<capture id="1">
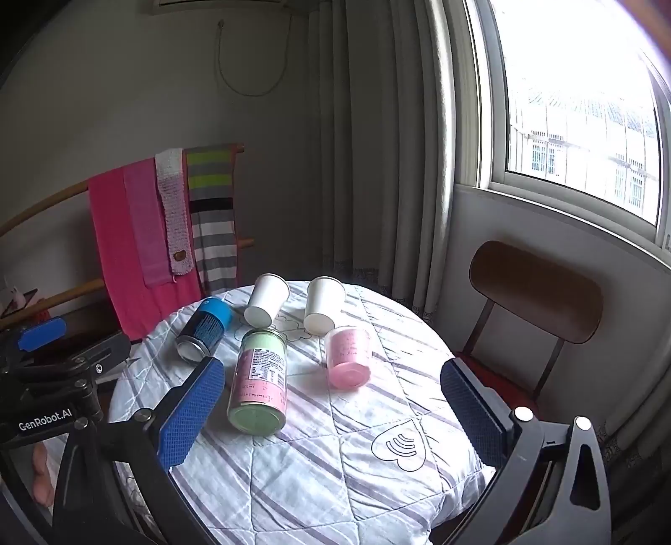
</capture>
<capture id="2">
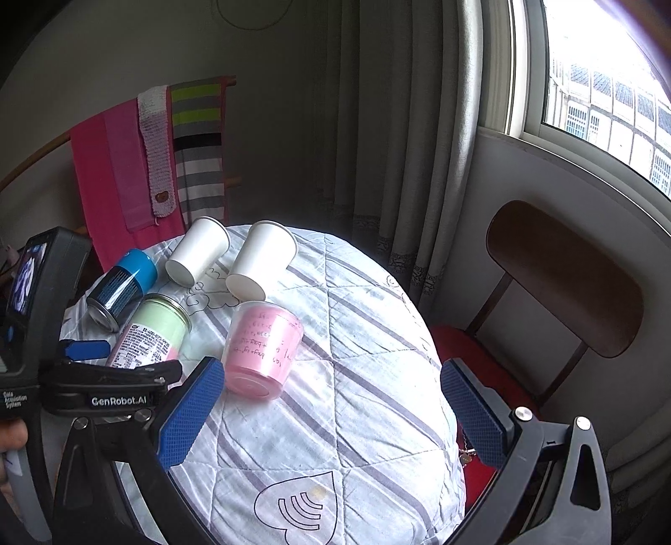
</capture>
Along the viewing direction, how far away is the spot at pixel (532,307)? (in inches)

19.3 inches

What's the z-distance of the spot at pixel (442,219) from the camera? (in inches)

25.4 inches

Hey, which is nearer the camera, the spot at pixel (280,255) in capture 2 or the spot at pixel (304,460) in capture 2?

the spot at pixel (304,460) in capture 2

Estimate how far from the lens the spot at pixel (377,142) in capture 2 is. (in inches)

31.7 inches

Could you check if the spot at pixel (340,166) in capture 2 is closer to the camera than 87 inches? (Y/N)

Y

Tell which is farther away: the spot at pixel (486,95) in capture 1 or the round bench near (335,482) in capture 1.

the spot at pixel (486,95) in capture 1

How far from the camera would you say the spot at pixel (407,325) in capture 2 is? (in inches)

10.8 inches

